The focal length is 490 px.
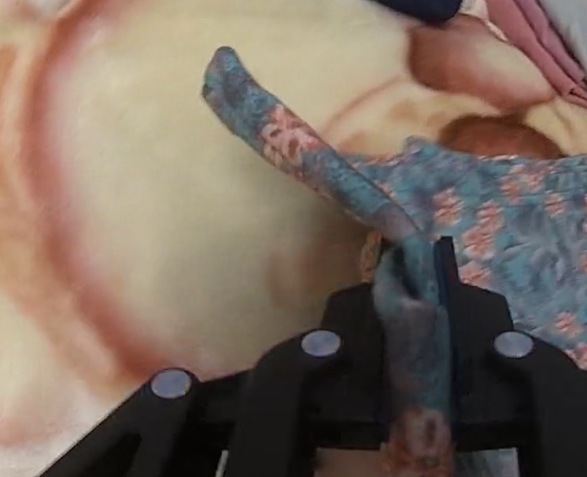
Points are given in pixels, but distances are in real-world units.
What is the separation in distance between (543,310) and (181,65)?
231 millimetres

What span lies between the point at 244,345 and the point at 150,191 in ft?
0.235

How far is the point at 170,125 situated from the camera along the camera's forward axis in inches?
8.30

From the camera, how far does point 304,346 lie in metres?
0.086

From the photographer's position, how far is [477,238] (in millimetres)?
245

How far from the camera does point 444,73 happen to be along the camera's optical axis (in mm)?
310

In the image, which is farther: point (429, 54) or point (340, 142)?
point (429, 54)

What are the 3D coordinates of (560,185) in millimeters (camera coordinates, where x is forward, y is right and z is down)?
(292, 181, -31)

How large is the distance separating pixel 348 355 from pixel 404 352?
0.011m

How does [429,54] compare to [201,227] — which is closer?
[201,227]

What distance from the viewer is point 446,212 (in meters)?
0.243

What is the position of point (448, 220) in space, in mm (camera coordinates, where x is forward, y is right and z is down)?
(242, 80, -9)

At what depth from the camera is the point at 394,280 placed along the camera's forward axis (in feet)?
0.332

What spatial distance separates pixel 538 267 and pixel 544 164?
87 mm

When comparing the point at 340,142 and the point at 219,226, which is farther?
the point at 340,142

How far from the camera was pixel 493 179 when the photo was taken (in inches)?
10.54

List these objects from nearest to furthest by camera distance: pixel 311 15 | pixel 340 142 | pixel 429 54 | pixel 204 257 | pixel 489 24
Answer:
pixel 204 257 → pixel 340 142 → pixel 311 15 → pixel 429 54 → pixel 489 24

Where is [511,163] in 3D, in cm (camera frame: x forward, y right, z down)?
(28.2, 13.9, -4.5)

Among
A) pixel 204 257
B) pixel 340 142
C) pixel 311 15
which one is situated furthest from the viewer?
pixel 311 15

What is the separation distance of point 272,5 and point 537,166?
204 millimetres

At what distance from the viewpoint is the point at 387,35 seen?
30.2 cm

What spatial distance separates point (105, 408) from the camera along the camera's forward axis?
0.153m

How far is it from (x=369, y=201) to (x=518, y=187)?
0.657ft
